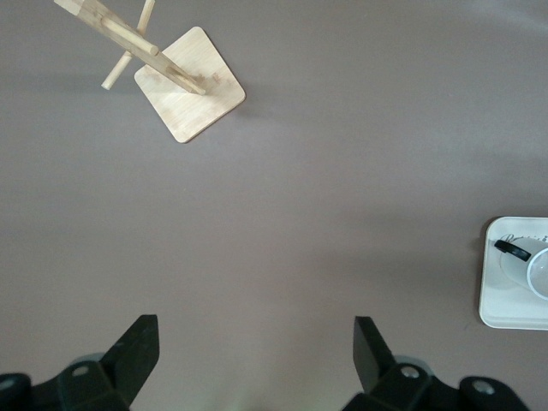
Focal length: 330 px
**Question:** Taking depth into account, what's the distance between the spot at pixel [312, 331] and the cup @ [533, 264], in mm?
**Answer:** 404

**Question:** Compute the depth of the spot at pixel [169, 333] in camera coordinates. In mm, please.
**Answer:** 693

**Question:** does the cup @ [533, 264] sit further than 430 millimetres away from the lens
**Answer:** Yes

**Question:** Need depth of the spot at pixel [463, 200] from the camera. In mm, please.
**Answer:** 621

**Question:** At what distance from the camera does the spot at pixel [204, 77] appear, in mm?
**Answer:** 623

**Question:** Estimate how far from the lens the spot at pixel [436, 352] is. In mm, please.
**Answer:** 659

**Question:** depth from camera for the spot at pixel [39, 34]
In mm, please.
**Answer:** 639

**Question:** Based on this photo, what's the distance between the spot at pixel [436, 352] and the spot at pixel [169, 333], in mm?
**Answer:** 545

